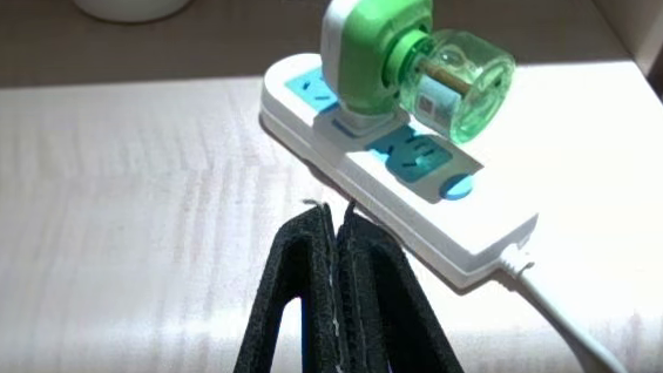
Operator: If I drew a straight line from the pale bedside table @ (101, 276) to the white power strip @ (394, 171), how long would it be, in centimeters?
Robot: 15.4 cm
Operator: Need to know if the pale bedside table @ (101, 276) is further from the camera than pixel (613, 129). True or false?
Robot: false
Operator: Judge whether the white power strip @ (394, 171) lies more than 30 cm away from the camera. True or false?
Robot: true
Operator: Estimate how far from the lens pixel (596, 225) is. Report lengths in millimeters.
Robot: 410 mm
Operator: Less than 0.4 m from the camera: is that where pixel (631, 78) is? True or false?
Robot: false
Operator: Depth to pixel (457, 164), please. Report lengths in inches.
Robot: 15.6 in
